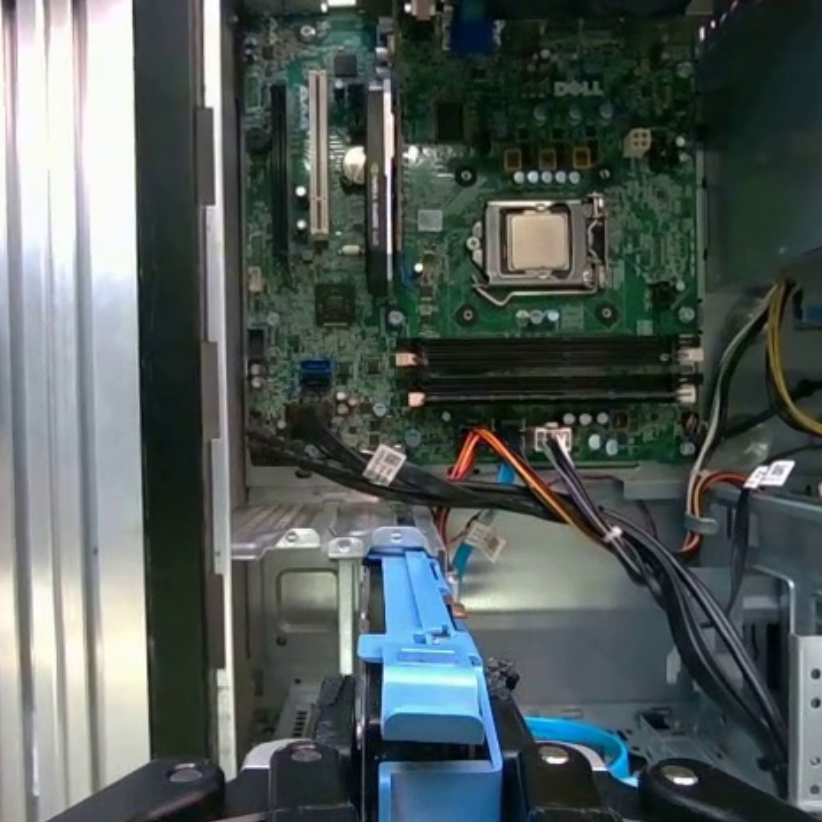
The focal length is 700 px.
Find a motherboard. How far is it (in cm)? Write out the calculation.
Location: (472, 190)
Edge pixels: (245, 237), (697, 232)
Span in the image = √((697 - 245)² + (237 - 232)²) = 452 px
Real span ≈ 24.4 cm
Depth = focal length · real span / span in the image = 700 · 24.4 / 452 = 37.8 cm
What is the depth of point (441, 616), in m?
0.165
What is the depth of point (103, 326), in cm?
39.4
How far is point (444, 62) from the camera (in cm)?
37.3
